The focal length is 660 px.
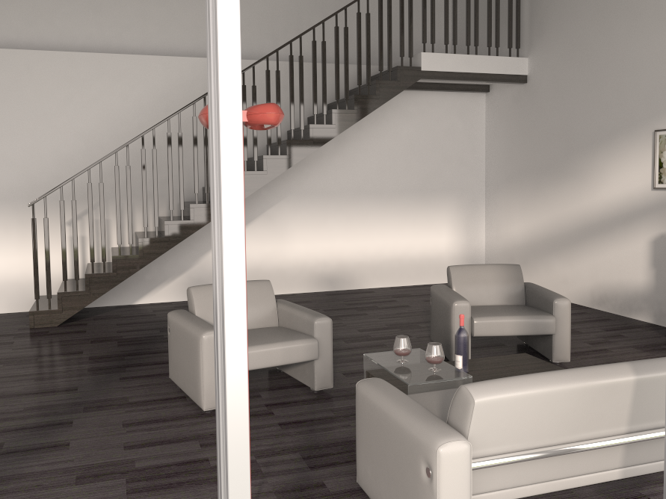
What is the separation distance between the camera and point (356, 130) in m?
8.78

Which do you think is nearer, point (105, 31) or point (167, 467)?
point (167, 467)

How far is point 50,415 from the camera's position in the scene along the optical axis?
424 centimetres

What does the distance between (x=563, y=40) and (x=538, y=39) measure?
483mm

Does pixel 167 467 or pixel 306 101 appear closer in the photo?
pixel 167 467

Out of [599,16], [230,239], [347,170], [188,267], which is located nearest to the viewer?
[230,239]

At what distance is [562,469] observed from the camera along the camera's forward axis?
271cm

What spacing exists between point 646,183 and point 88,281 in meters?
5.80

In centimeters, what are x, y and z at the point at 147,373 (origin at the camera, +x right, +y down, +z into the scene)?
(-143, 96, 514)

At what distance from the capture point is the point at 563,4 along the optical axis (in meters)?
7.67

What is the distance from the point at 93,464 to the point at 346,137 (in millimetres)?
6017

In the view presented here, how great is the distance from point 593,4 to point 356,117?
287 centimetres

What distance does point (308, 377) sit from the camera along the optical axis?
4.66m

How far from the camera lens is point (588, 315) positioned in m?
7.11

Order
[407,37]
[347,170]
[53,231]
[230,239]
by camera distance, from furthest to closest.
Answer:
[407,37] > [347,170] > [53,231] > [230,239]

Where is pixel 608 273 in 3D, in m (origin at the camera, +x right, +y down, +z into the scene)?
(3.00, 0.26, 7.23)

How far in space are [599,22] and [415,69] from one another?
206 cm

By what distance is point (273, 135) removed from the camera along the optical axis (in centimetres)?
843

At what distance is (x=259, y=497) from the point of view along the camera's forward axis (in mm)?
3127

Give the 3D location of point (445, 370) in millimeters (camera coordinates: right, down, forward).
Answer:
(664, 709, 3929)

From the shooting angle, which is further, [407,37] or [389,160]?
[407,37]

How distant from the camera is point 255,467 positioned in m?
3.45

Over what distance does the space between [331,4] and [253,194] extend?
10.6 ft
